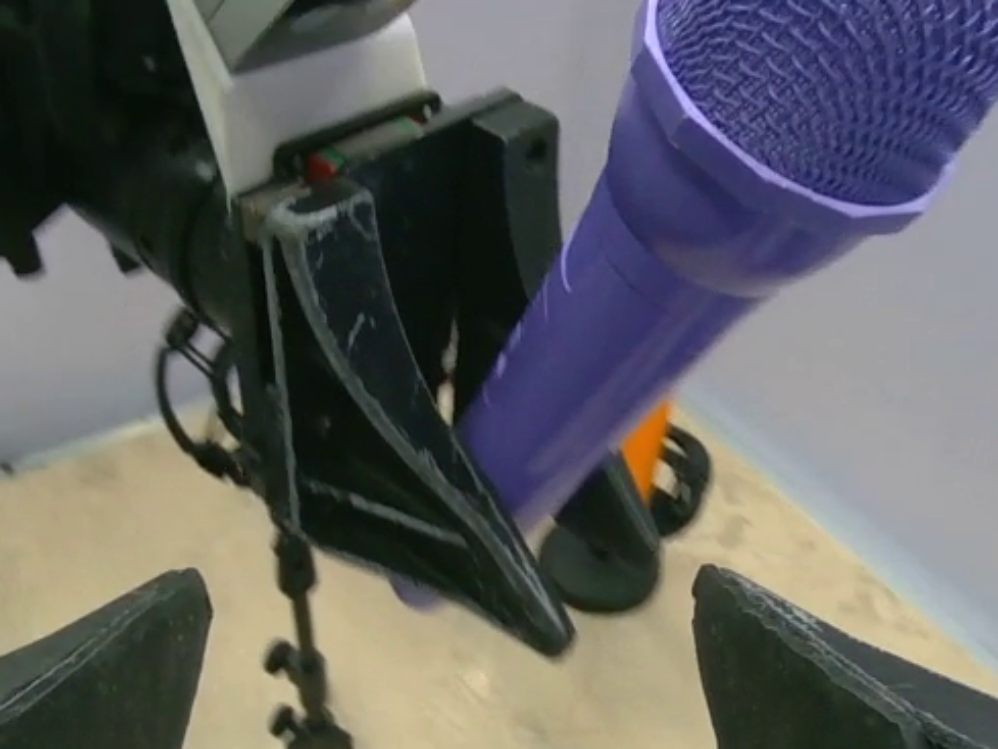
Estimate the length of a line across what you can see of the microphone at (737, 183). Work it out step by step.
Actual span ~ 3.9 cm
Opposite edges: (632, 54), (809, 272)
Span in the image = sqrt((809 - 632)**2 + (272 - 54)**2) = 281 px
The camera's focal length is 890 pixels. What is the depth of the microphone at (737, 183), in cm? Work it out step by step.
Depth = focal length * actual span / span in the image = 890 * 3.9 / 281 = 12.4 cm
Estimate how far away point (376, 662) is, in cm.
70.7
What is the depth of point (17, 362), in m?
0.835
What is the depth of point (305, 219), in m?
0.171
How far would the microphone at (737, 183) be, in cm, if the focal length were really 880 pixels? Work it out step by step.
Depth = focal length * actual span / span in the image = 880 * 3.9 / 281 = 12.2 cm
